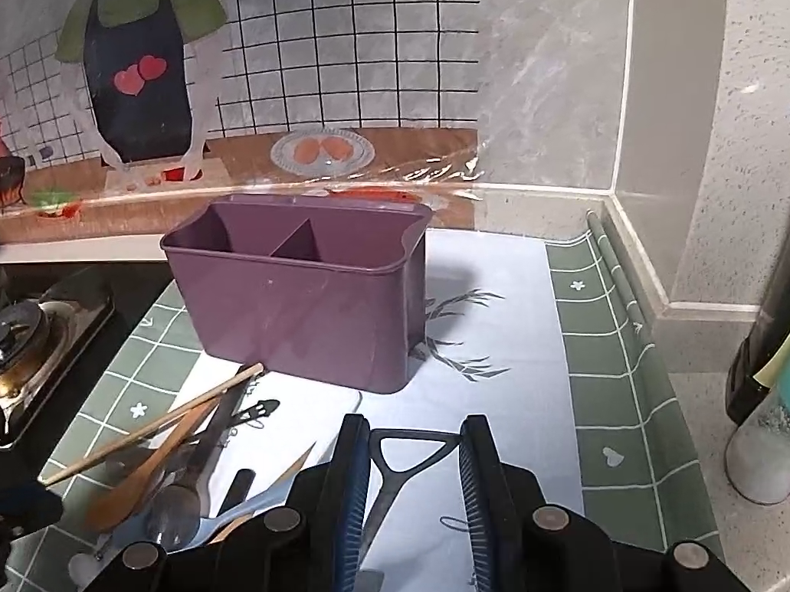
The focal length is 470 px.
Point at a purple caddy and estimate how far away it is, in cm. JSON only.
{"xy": [302, 302], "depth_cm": 29.5}
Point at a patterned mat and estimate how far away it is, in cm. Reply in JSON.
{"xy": [621, 509], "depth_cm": 24.6}
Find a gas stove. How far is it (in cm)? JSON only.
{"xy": [11, 355], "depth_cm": 31.8}
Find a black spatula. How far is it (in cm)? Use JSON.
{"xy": [394, 478], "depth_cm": 27.7}
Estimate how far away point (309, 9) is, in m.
0.39
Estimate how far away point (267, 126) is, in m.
0.47
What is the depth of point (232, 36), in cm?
40.8
